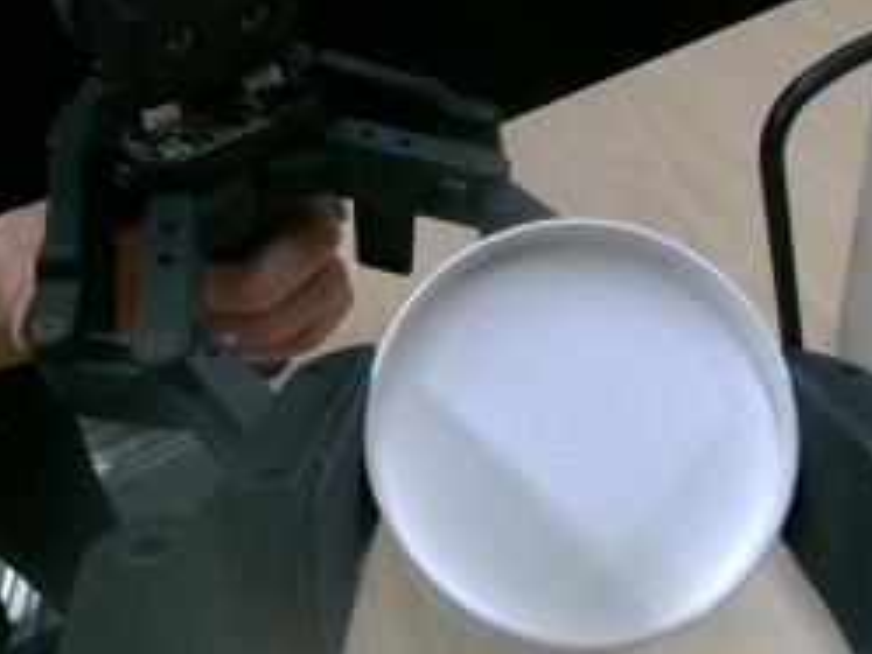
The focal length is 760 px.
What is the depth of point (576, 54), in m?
0.735
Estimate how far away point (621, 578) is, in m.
0.084
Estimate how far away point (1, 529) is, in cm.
42.1
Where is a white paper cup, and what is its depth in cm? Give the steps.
Pixel: (583, 417)
Edge pixels: (365, 433), (796, 433)
Size in the image = 796 - 365 = 431 px
Actual size ~ 4.9 cm
Distance = focal length * actual size / size in the image = 760 * 4.9 / 431 = 8.6 cm
